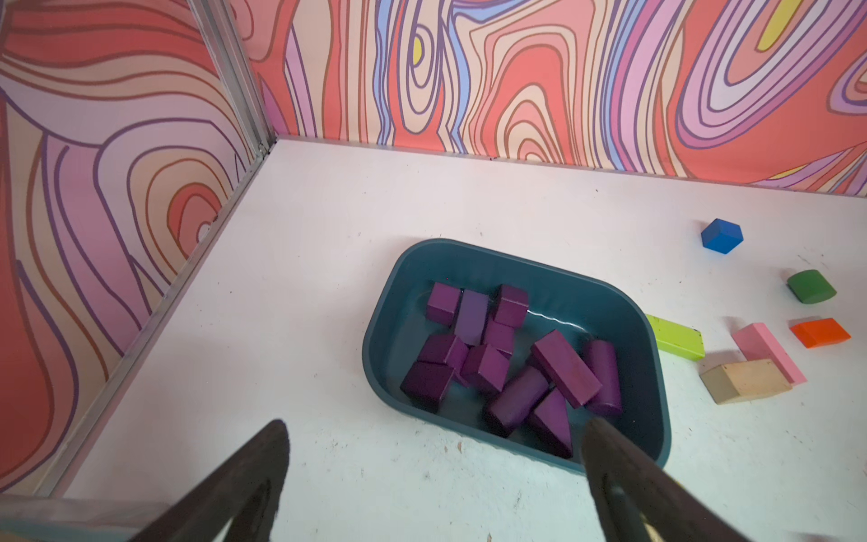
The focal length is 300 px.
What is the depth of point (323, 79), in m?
0.476
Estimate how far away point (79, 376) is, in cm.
29.0
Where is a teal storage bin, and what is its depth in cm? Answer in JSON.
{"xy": [579, 306], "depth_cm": 32.3}
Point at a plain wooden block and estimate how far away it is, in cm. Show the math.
Pixel: (745, 380)
Edges: (743, 362), (748, 400)
Apparent span = sqrt((748 - 743)^2 + (400 - 362)^2) = 38 px
Actual span ≈ 3.4 cm
Depth = focal length * actual span / apparent span = 300 * 3.4 / 38 = 26.8 cm
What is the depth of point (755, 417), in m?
0.300
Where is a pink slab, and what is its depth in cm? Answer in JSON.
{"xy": [760, 345], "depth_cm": 32.4}
